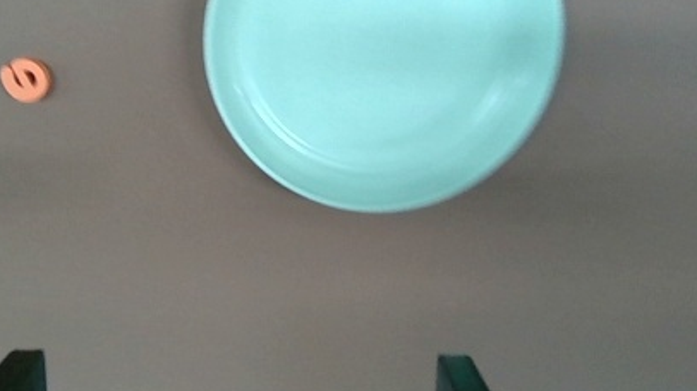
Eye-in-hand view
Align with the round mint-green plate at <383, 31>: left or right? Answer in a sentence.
Relative to the gripper, the round mint-green plate at <383, 31> is on the right.
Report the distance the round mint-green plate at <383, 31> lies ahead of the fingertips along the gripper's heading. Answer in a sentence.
Along where the gripper points, the separation between its tips and the round mint-green plate at <383, 31> is 0.235 m.
